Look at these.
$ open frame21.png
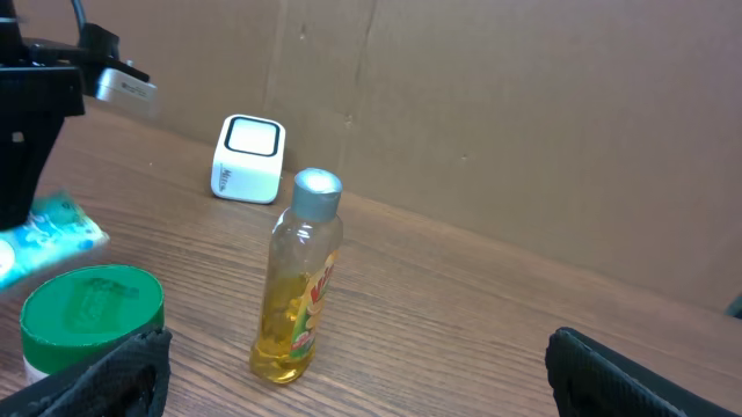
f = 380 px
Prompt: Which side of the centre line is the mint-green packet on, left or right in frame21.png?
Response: left

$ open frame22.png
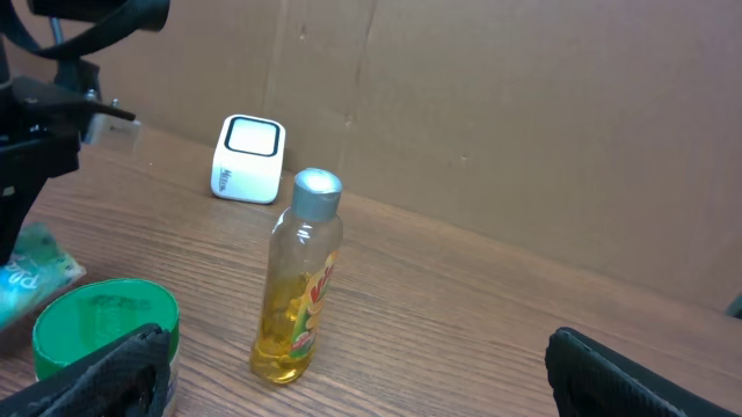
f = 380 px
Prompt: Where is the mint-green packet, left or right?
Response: left

